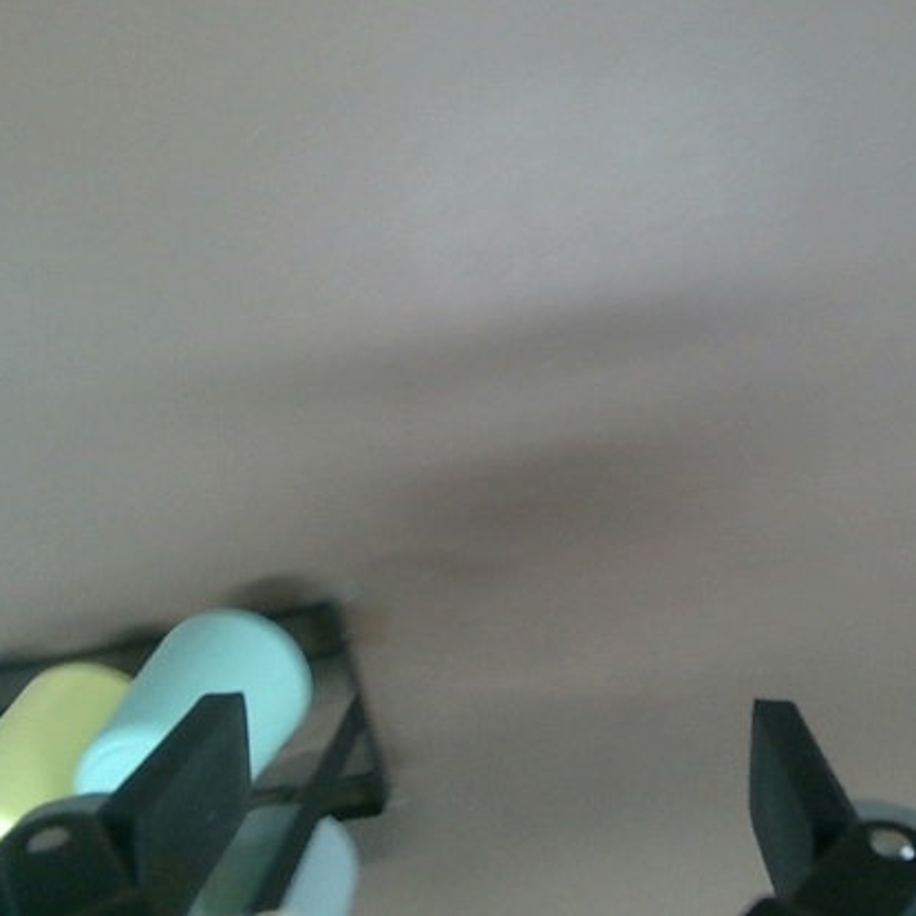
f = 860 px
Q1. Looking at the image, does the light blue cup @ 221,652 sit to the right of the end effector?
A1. no

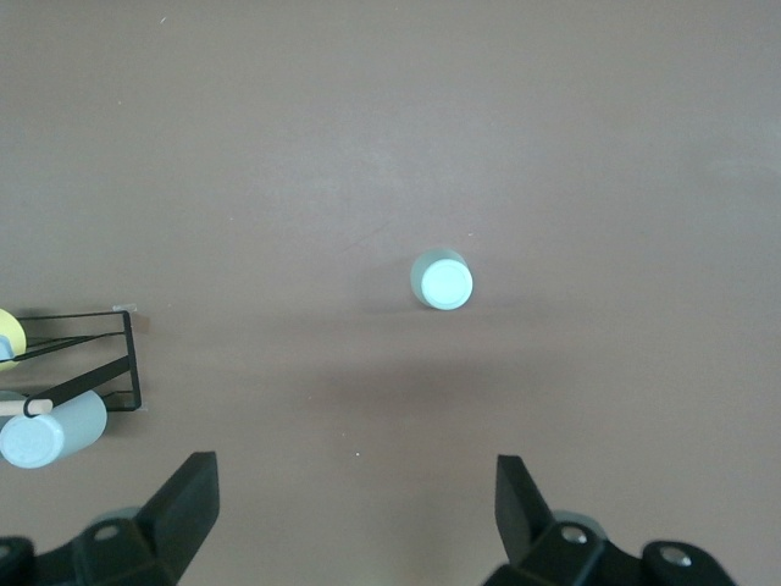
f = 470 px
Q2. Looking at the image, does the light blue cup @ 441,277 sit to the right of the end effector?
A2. yes

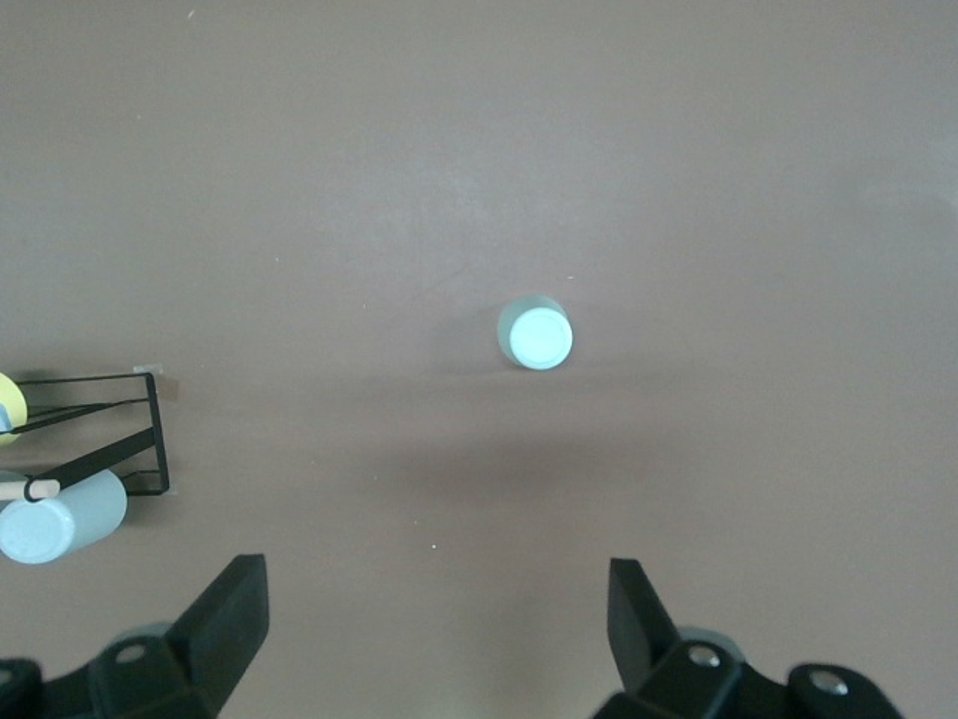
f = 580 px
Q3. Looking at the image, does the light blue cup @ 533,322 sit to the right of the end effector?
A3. yes

